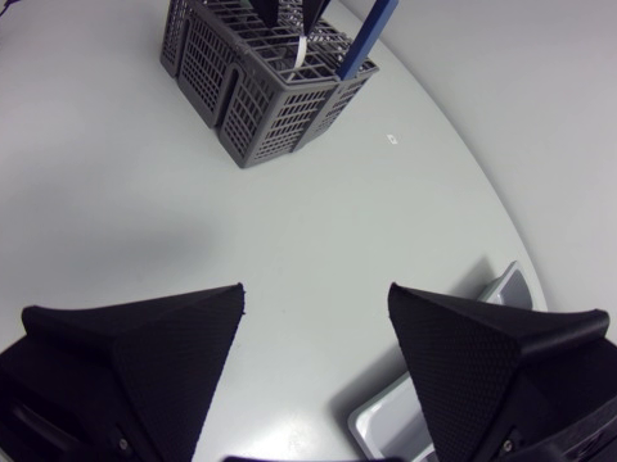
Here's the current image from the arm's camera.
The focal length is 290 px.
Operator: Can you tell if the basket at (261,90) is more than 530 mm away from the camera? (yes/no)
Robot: No
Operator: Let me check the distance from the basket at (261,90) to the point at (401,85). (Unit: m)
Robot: 0.462 m
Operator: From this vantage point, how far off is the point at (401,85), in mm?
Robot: 554 mm
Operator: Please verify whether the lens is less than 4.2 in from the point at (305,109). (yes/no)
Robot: No
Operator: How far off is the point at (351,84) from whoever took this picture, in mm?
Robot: 260 mm
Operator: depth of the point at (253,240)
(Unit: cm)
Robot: 26.9 cm
